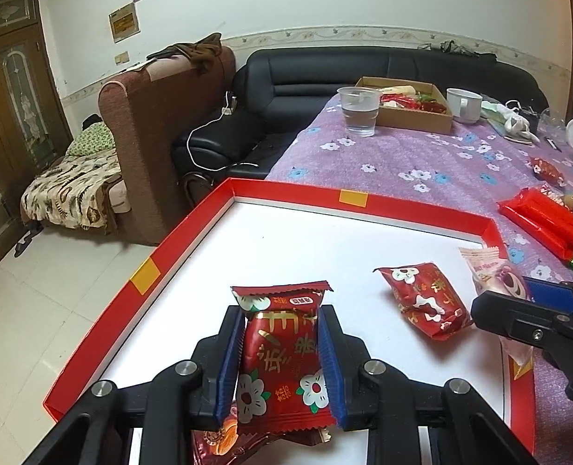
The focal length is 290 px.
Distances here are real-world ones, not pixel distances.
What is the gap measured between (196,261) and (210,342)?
0.493 ft

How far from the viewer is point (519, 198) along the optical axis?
23.6 centimetres

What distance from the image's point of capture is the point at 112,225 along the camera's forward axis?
1.39 meters

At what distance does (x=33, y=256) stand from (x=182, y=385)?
7.965ft

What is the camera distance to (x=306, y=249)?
23.5 cm

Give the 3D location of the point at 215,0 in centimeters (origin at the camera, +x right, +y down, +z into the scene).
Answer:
(-45.8, -154.7, 139.6)

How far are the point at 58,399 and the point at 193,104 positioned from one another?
143.4cm

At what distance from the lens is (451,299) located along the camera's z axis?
0.484 feet

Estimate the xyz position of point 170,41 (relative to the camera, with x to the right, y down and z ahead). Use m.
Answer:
(-0.840, -1.417, 1.641)

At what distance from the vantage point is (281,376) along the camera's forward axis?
0.10m

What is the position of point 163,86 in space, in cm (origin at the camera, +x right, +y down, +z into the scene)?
(-53.8, -65.4, 107.3)

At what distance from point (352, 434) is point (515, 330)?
9.4cm

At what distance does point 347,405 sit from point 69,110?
11.140 feet

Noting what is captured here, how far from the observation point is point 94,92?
6.628ft

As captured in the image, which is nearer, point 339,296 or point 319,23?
point 339,296

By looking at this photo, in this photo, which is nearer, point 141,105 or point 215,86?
point 141,105

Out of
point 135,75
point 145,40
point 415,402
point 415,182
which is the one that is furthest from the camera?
point 145,40

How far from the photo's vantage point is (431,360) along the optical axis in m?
0.15

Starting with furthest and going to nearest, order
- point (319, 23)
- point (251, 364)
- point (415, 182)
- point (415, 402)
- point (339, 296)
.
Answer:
point (319, 23)
point (415, 182)
point (339, 296)
point (251, 364)
point (415, 402)

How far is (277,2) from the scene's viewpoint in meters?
1.35

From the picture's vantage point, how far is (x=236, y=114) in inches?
55.89

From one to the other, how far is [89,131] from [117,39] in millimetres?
828

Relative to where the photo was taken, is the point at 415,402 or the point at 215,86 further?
the point at 215,86
